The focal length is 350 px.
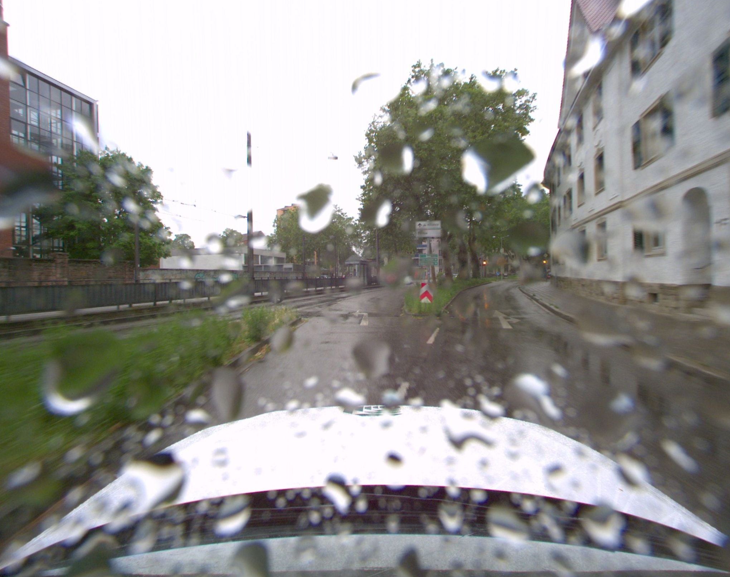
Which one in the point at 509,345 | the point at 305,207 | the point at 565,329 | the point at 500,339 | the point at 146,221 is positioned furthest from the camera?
the point at 305,207

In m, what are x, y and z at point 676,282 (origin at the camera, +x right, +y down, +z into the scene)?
(8.83, -0.18, 9.77)

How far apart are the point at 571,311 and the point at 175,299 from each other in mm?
14795

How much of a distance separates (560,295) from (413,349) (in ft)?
32.8

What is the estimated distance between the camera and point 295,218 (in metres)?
68.2

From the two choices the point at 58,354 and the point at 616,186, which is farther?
the point at 616,186

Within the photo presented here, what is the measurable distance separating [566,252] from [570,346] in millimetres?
19247

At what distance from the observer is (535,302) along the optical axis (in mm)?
16667

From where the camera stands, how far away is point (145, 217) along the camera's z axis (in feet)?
93.9

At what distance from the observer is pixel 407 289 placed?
13732 millimetres

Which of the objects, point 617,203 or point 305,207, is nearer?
point 617,203

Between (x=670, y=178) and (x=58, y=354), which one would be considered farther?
(x=670, y=178)

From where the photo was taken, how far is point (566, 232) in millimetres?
23016

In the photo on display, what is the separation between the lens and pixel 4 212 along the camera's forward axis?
22176 millimetres

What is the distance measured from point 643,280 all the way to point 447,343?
22.8ft

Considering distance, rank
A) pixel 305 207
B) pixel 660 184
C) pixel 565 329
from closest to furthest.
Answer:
pixel 565 329, pixel 660 184, pixel 305 207

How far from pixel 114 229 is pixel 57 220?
3.67m

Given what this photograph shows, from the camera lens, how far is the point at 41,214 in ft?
87.6

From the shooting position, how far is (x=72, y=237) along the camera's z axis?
26.5 meters

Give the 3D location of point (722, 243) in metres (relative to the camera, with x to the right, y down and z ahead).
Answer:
(8.27, -1.03, 7.94)

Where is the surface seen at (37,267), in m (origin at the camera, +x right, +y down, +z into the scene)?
(-16.31, -1.08, 17.38)

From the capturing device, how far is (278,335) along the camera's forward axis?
25.1 feet

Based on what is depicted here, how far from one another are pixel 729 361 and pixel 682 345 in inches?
52.2
